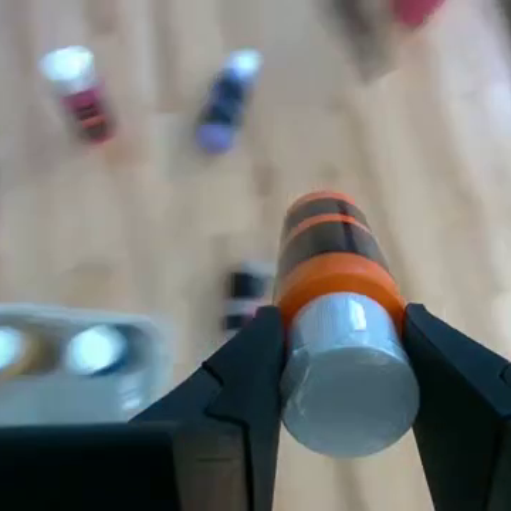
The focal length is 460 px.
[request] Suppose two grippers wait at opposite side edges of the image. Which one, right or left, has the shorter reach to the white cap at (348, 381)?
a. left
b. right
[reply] b. right
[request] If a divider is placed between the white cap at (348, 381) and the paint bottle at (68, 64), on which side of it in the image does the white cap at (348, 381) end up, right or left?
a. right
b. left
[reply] a. right
